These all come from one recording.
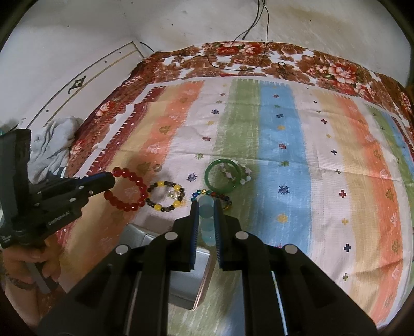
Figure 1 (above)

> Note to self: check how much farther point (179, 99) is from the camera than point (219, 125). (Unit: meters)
About 0.121 m.
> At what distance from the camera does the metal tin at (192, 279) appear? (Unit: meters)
About 0.216 m.
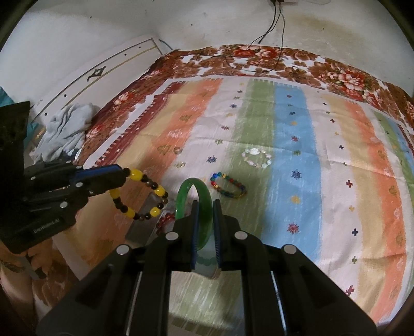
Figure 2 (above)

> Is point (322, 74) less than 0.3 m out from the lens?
Nope.
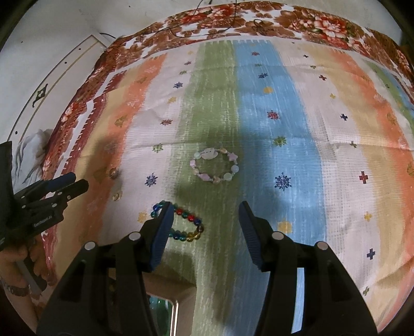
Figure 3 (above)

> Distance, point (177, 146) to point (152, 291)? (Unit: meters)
About 0.209 m.
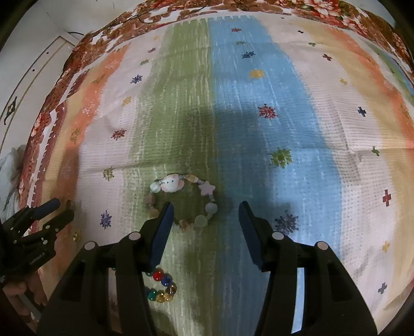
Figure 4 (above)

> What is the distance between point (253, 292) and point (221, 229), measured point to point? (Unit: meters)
About 0.068 m.
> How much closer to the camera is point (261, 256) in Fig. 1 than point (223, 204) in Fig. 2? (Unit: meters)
0.236 m.
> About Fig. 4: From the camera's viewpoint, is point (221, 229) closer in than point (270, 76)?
Yep.
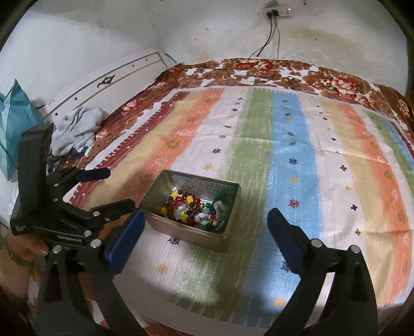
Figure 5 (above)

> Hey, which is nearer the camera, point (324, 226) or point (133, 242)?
Point (133, 242).
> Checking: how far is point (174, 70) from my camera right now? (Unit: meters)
About 1.012 m.
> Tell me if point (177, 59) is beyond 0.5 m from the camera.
Yep.
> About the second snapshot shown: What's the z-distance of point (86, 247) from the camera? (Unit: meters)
About 0.253 m.
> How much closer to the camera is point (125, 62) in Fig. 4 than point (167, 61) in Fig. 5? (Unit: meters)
0.857 m.
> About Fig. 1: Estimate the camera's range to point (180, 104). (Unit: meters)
About 0.518 m.
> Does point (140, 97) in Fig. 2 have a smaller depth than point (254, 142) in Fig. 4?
Nope.
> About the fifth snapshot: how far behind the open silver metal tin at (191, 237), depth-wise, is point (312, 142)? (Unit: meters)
About 0.145 m.
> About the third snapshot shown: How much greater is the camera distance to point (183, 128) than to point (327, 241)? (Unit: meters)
About 0.129 m.
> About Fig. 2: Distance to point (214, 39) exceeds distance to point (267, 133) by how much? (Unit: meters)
About 0.467 m.
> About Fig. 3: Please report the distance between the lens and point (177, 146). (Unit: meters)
About 0.253 m.
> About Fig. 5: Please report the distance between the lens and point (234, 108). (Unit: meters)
About 0.548 m.
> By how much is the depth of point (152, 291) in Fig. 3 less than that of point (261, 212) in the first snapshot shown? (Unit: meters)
0.154 m.
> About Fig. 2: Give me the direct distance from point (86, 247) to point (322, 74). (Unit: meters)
About 1.159 m.
